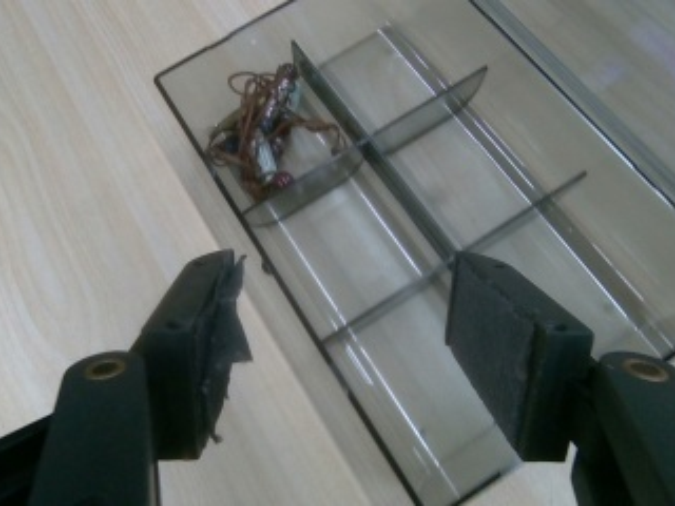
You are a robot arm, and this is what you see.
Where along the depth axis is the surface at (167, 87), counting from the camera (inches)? 8.8in or so.
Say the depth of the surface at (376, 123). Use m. Looks like 0.216m.
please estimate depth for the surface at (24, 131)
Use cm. I'd estimate 21.9cm.
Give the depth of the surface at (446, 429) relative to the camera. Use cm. It's 17.9cm away.
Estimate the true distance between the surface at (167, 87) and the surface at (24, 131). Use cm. Estimated: 7.7cm.
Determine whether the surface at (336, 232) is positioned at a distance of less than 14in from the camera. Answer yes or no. Yes.
